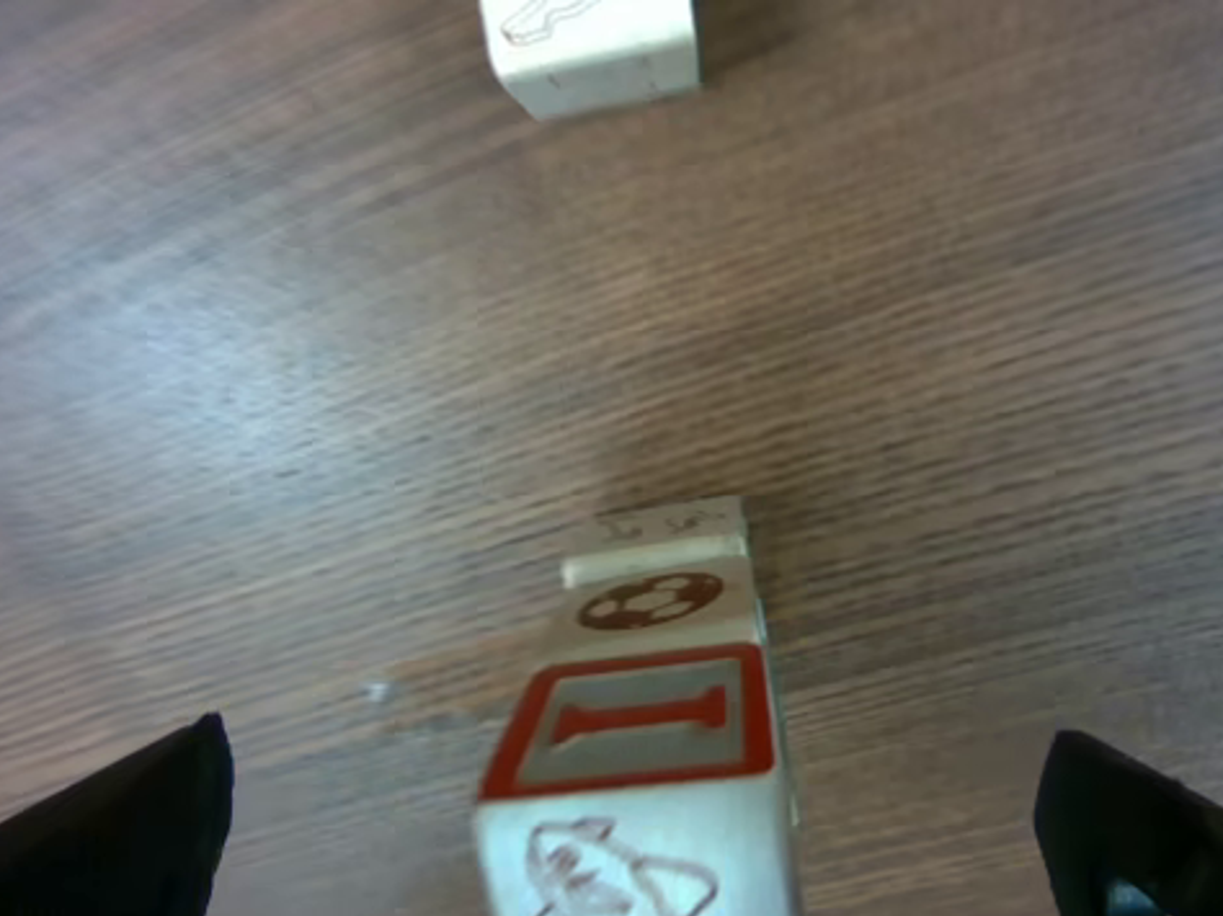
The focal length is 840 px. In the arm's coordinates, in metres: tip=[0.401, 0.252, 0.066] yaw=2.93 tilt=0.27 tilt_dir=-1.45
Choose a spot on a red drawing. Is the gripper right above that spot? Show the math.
Red drawing: at (610, 888)
Going straight down, the gripper lands at: (632, 769)
Error right in the picture ~ 0.000 m
Error up in the picture ~ -0.002 m
Picture right, in the arm's axes = (cos(yaw), sin(yaw)) = (cos(2.93), sin(2.93)) = (-0.978, 0.210)
Picture up, in the arm's axes = (-sin(yaw), cos(yaw)) = (-0.210, -0.978)
Move = error right * picture right + error up * picture up = 0.000 * (-0.978, 0.210) + (-0.002) * (-0.210, -0.978) = (0.000, 0.002) m
Target = tip + move = (0.401, 0.252) + (0.000, 0.002) = (0.401, 0.254) m
Distance to move = sqrt(0.000**2 + 0.002**2) = 0.002 m
Lined up (within 0.02 m)? 0.002 < 0.02, so yes
